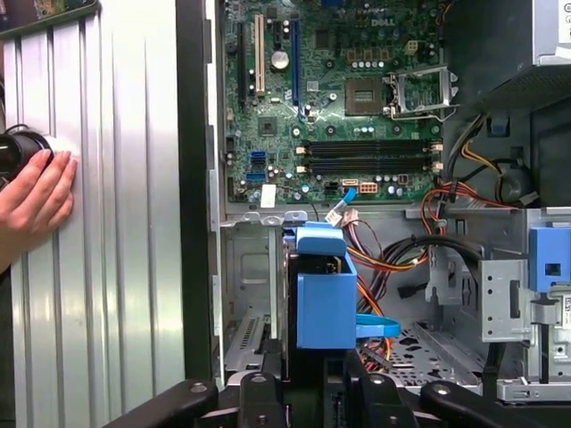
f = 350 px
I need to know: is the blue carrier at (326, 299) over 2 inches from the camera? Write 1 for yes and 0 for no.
1
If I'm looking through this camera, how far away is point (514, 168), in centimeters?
40.8 centimeters
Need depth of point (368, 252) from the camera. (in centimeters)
38.7 centimeters
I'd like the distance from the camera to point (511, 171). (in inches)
16.1 inches
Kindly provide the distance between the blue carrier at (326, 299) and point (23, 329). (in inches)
18.3 inches
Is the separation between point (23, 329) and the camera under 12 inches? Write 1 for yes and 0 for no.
0
